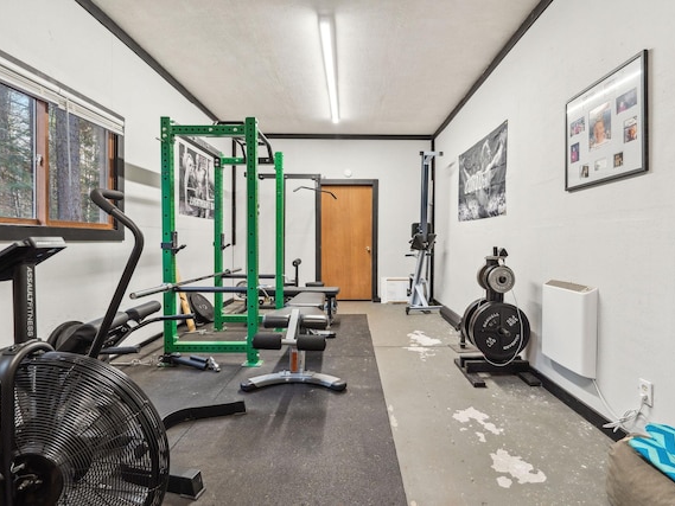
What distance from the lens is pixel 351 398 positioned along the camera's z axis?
2.21 metres

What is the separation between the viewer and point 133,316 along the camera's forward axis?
199cm

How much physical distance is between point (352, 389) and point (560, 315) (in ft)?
4.83

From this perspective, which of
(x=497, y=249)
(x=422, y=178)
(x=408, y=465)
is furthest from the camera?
(x=422, y=178)

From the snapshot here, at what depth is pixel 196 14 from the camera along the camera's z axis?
2680 millimetres

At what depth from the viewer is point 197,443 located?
1744mm

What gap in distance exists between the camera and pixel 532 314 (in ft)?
8.32

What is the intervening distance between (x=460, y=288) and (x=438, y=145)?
8.38 feet

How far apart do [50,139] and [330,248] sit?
13.3 feet

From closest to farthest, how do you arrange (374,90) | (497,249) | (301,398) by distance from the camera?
(301,398)
(497,249)
(374,90)

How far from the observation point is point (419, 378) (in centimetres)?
253

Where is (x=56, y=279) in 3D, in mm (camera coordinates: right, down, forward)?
(-1920, 179, 2318)

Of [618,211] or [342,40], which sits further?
[342,40]

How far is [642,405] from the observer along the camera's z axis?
60.8 inches

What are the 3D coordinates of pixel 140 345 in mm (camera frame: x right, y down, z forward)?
(-1917, 904, 3274)

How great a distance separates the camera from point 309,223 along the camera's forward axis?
5778 mm

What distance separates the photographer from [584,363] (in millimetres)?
1859

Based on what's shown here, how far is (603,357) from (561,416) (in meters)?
0.46

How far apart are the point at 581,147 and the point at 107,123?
3.53 m

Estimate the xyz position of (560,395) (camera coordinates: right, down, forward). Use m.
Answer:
(1.52, 0.97, 2.16)

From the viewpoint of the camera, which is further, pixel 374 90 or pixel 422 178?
pixel 422 178

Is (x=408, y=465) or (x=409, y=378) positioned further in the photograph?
(x=409, y=378)

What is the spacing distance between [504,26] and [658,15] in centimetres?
146
